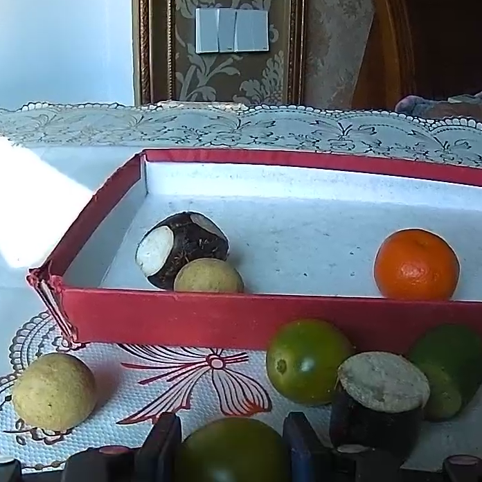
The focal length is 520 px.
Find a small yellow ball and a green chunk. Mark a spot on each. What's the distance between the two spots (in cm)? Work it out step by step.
Small yellow ball: at (207, 278), depth ≈ 22.8 cm
Green chunk: at (451, 368), depth ≈ 17.6 cm
Offset across the image ≈ 9.7 cm
Depth offset = 22.8 − 17.6 = 5.2 cm
Distance = √(offset across the image² + depth offset²) = √(9.7² + 5.2²) = 11.0 cm
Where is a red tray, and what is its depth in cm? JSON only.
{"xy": [361, 320], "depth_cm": 20.4}
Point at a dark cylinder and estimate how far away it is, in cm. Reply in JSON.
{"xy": [379, 404], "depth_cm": 15.7}
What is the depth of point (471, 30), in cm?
131.9
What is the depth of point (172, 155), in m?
0.362
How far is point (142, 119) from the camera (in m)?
0.598
